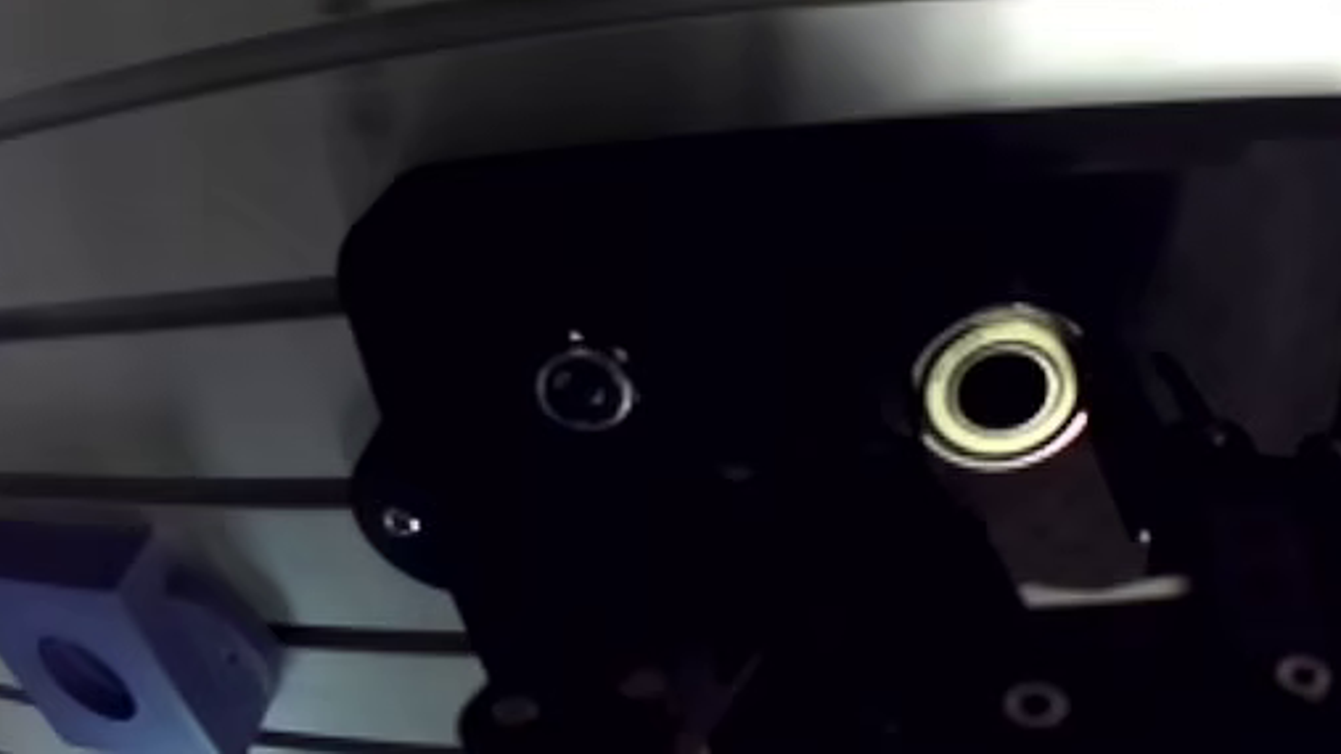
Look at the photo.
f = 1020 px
Q1. If this photo were printed on thin paper and viewed through the back against a light, would the small round socket near column 583, row 387 appear to the right or left of the bearing near column 1009, row 382?
1) right
2) left
A1. 1)

Q2. Sliding the small round socket near column 583, row 387 toward the bearing near column 1009, row 382? Push it left or right, as the camera sees it?
1) right
2) left
A2. 1)

